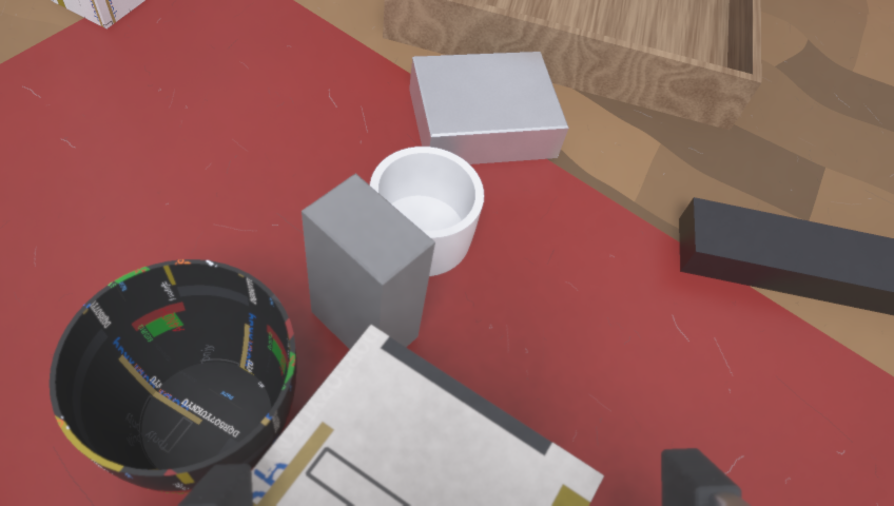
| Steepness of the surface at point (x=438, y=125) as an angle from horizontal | 0° |
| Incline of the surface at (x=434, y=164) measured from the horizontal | 90° |
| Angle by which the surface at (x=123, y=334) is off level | 81° |
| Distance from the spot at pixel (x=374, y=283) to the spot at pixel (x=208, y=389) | 8 centimeters |
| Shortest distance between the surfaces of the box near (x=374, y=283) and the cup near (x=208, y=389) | 2 centimeters |
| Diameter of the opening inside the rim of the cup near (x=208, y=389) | 6 centimeters |
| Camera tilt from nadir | 33° |
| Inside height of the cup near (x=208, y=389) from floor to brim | 5 centimeters |
